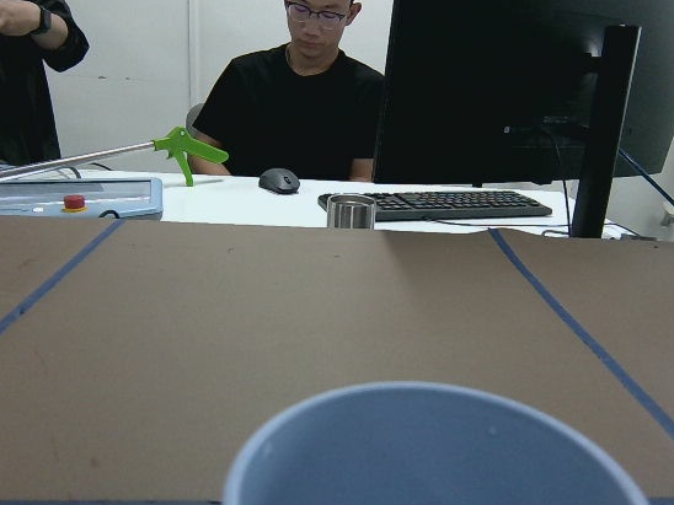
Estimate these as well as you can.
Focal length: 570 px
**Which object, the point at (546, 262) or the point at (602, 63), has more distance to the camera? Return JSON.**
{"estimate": "point at (602, 63)"}

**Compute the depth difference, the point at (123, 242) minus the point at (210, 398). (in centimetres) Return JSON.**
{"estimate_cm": 22.9}

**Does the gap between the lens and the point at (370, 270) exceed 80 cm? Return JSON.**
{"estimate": false}

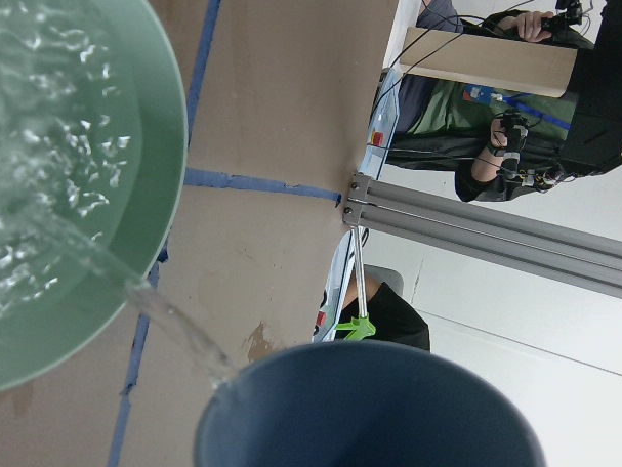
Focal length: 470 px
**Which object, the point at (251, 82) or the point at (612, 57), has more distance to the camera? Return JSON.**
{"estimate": "point at (612, 57)"}

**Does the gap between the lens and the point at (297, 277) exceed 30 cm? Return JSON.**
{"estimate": true}

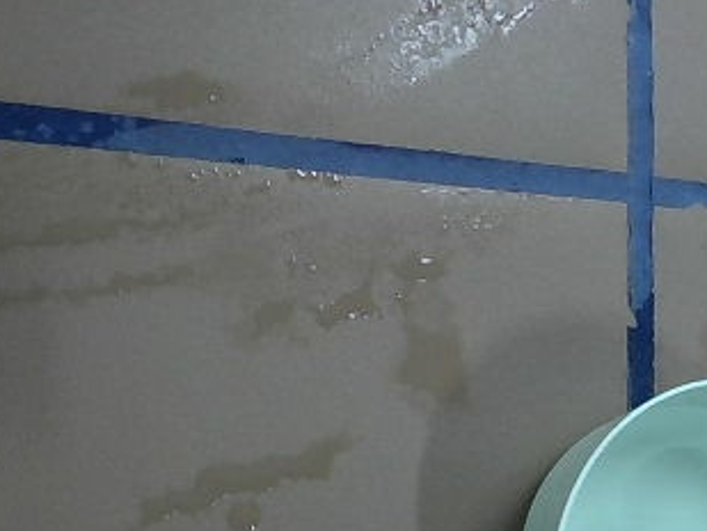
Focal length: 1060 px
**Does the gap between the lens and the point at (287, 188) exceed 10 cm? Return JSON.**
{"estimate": true}

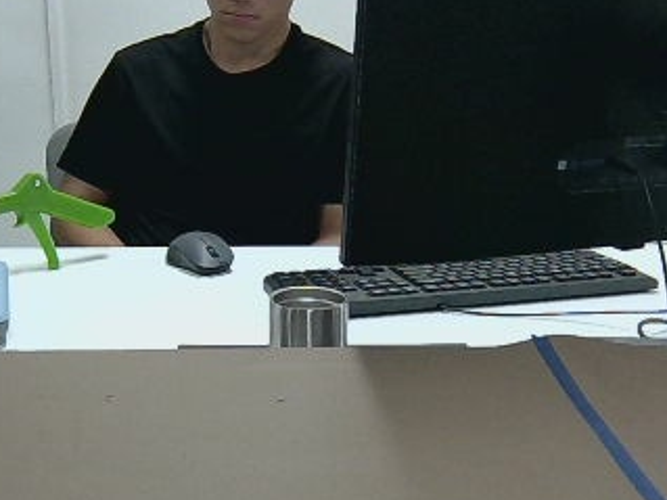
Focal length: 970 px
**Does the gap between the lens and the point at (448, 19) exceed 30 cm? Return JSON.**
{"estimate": true}

